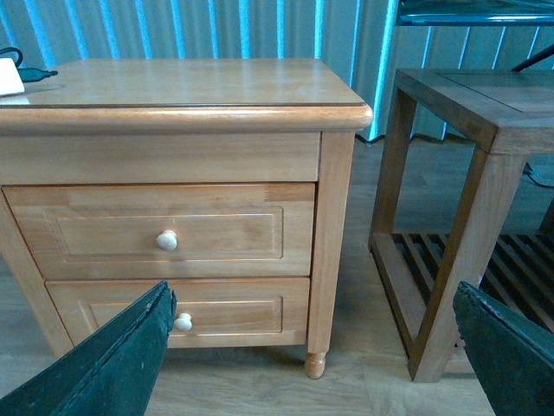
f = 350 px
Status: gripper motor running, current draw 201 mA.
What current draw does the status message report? 201 mA
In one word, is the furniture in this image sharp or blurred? Sharp
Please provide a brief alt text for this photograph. A light wooden cabinet with drawers stands beside a darker slatted wooden table in front of a teal corrugated wall.
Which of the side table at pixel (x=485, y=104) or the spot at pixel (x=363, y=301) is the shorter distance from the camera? The side table at pixel (x=485, y=104).
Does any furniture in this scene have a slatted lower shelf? Yes, it does.
